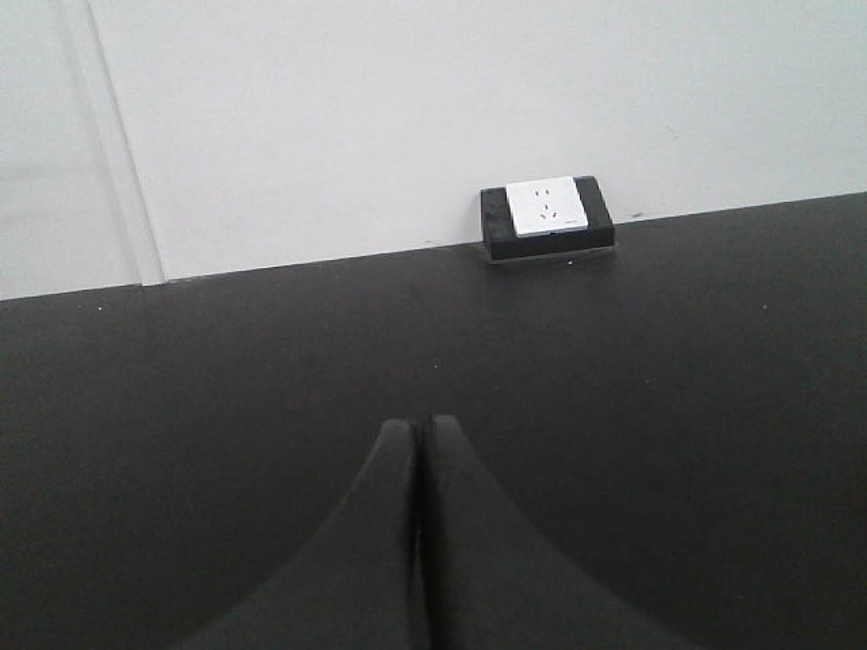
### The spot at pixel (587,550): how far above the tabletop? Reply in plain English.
Its height is 0 mm.

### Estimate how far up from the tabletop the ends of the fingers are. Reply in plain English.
I'd estimate 182 mm.

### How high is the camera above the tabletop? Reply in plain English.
The camera is at 252 mm.

